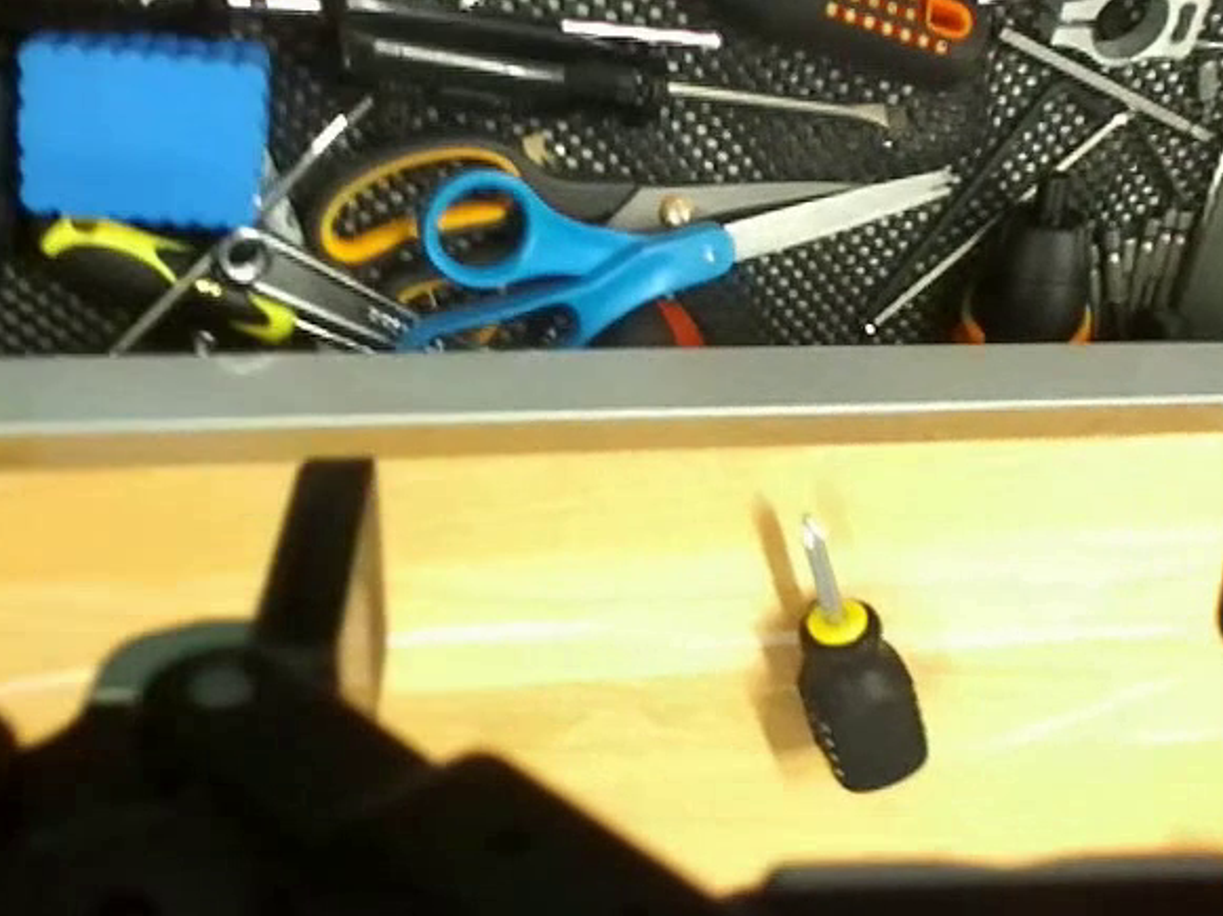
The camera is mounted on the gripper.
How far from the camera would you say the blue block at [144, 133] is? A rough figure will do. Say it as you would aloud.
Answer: forty-four centimetres
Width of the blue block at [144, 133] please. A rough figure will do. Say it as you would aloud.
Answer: seven centimetres
